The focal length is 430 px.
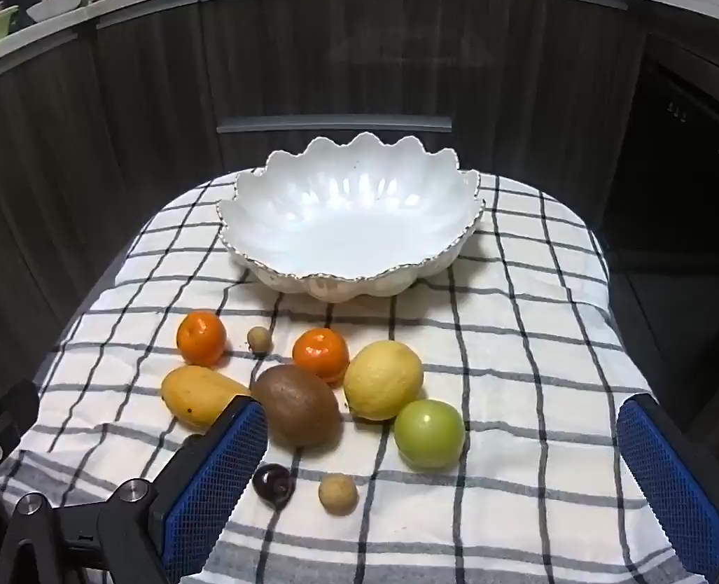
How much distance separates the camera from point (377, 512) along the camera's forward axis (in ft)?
0.865

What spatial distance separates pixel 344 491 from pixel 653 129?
0.830 metres

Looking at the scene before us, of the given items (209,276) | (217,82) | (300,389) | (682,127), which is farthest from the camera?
(217,82)

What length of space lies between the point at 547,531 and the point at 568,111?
0.885 m

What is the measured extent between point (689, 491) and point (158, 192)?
4.421 ft

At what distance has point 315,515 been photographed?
265 millimetres

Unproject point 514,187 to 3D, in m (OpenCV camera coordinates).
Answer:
(0.213, -0.146, 0.563)

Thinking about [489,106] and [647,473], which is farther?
[489,106]

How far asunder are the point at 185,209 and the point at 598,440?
57.2 centimetres

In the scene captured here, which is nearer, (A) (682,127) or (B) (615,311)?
(A) (682,127)

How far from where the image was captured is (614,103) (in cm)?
78.1

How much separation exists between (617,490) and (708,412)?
1.346 feet

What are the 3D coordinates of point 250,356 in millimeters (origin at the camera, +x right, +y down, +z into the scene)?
(-100, 57, 380)

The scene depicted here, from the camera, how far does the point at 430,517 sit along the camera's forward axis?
0.845 feet

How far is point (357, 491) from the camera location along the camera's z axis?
27.7 cm

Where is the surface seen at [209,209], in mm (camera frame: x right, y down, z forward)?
(-214, -112, 576)

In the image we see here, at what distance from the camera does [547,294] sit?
40.5 cm

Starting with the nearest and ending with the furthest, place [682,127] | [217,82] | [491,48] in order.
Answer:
[682,127] → [491,48] → [217,82]

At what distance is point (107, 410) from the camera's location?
0.335m

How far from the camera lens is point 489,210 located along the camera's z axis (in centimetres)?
52.2

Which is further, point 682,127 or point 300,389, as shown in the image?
point 682,127

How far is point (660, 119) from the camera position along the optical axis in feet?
2.046

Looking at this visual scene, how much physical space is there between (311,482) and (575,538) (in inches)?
7.27
